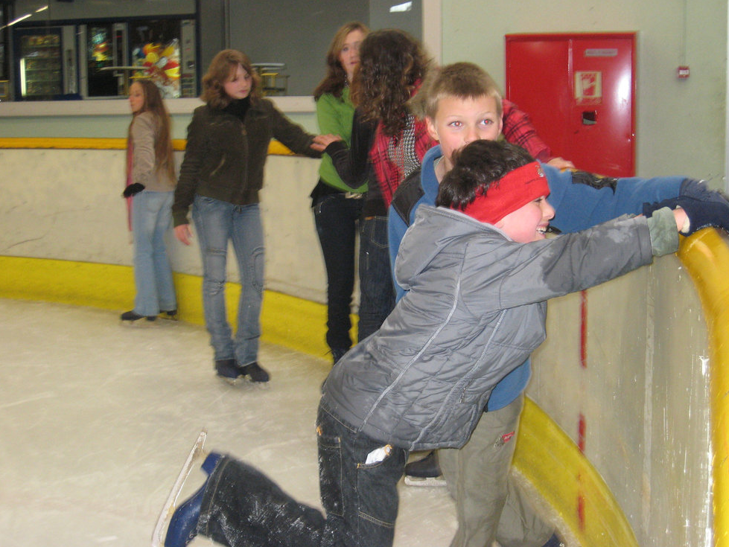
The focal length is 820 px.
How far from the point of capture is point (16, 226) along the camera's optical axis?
17.6 ft

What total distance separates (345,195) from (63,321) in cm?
259

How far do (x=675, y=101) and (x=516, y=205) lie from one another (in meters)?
4.72

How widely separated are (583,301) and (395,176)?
62 centimetres

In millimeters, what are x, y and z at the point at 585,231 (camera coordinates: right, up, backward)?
(343, 65, -1272)

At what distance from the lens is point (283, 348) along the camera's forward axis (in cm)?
418

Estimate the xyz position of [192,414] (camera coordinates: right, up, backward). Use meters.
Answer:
(-0.67, -0.55, -3.22)

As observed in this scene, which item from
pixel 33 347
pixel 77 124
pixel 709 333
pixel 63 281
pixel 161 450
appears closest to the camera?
pixel 709 333

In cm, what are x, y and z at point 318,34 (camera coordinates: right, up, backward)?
(-49, 256, -879)

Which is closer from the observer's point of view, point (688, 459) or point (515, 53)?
point (688, 459)

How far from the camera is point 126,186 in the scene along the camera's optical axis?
4.55m

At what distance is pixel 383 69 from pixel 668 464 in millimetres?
1339

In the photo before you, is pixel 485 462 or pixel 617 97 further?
pixel 617 97

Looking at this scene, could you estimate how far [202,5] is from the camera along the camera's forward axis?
8721 mm

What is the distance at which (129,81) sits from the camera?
320 inches

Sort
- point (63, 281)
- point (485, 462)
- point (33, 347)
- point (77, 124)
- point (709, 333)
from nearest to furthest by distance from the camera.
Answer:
point (709, 333)
point (485, 462)
point (33, 347)
point (63, 281)
point (77, 124)

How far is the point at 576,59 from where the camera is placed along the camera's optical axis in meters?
5.51

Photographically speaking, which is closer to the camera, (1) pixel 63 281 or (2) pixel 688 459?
(2) pixel 688 459

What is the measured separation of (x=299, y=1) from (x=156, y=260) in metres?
5.07

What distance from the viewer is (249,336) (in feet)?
11.4

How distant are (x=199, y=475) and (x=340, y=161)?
110 cm

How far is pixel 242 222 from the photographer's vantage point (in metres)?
3.39

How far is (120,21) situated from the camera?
9.00m
